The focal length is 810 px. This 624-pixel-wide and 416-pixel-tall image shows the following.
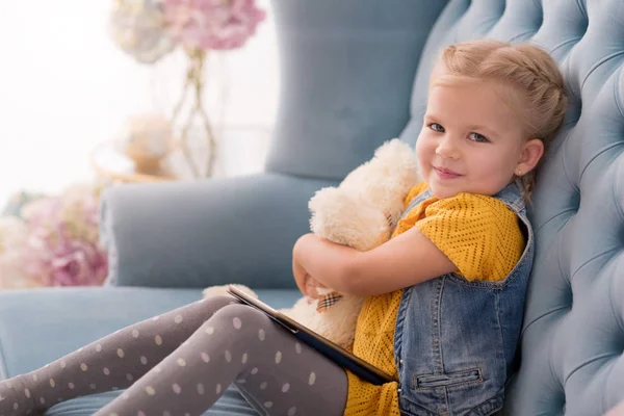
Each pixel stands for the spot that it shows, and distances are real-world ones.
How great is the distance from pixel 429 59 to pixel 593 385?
0.93 meters

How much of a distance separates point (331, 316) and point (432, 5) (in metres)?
0.86

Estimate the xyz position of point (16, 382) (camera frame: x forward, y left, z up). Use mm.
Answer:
(1168, 424, -250)

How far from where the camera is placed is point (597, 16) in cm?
114

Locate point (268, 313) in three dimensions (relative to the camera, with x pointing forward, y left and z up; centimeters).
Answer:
(111, 6, -14)

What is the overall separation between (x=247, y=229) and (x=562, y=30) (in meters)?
0.78

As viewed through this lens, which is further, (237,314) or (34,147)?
(34,147)

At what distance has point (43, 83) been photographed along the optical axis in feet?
8.70

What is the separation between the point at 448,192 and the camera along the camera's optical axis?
1168 millimetres

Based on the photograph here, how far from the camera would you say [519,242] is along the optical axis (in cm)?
115

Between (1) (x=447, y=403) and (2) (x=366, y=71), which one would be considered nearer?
(1) (x=447, y=403)

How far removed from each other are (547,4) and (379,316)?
0.56 meters

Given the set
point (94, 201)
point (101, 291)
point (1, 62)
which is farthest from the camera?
point (1, 62)

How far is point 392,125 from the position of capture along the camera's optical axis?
183cm

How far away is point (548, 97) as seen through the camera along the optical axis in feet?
3.72

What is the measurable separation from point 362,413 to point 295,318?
10.8 inches

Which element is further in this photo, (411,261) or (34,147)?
(34,147)

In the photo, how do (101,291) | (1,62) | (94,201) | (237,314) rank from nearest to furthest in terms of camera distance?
(237,314)
(101,291)
(94,201)
(1,62)

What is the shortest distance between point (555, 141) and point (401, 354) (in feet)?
1.24

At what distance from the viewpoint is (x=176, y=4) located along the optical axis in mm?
2229

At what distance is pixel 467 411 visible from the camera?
112 centimetres

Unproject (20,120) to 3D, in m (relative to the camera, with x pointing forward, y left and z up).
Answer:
(2.65, 0.95, 0.29)

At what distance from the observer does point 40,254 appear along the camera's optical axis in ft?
7.17
